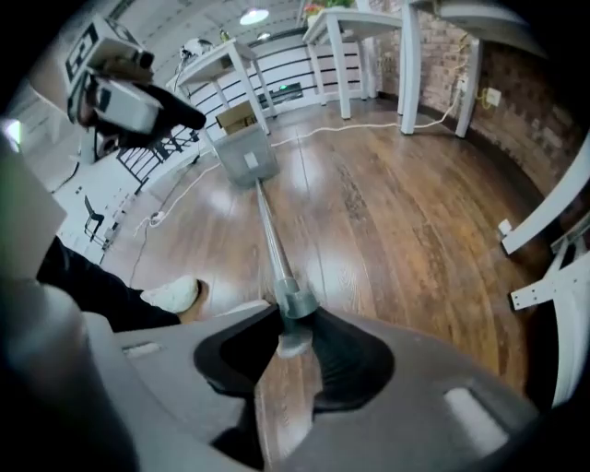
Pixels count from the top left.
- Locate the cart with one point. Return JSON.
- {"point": null}
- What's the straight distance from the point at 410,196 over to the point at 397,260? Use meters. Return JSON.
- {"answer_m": 0.231}
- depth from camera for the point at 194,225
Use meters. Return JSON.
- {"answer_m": 0.574}
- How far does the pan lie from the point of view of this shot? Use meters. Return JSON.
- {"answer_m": 0.515}
